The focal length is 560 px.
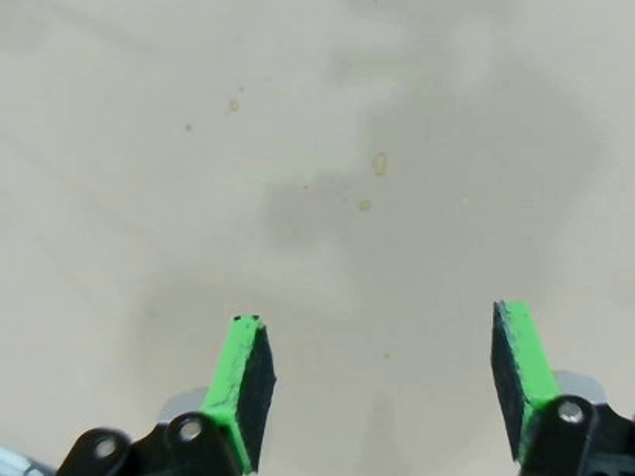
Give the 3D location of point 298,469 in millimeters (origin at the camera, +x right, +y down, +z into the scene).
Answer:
(-15, 153, 352)

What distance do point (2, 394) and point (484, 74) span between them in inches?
14.85

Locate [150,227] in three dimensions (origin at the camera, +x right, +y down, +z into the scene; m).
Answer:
(-0.092, -0.005, 0.299)

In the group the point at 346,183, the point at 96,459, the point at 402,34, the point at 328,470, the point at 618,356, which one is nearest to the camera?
the point at 96,459

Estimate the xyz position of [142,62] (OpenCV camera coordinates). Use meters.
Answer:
(-0.091, -0.088, 0.268)

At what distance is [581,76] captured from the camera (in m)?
0.26

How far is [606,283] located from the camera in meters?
0.29

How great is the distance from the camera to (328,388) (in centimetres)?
32.7

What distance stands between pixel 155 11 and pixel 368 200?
14.6 centimetres

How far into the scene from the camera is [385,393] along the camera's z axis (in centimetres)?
32.7

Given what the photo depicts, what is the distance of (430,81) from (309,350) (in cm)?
16.3

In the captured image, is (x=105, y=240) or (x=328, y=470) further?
(x=328, y=470)

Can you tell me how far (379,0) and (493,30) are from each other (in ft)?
0.19

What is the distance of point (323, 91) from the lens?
268mm

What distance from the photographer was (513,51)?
10.00 inches

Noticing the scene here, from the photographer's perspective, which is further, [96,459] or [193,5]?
[193,5]

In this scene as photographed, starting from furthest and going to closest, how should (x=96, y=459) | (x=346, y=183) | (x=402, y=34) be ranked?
(x=346, y=183)
(x=402, y=34)
(x=96, y=459)

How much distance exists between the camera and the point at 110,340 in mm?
326

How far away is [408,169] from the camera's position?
0.28 metres

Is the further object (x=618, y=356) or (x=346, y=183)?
(x=618, y=356)

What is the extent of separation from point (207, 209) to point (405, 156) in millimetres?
107

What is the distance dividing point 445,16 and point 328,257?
0.453 ft

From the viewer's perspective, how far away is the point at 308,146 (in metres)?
0.28
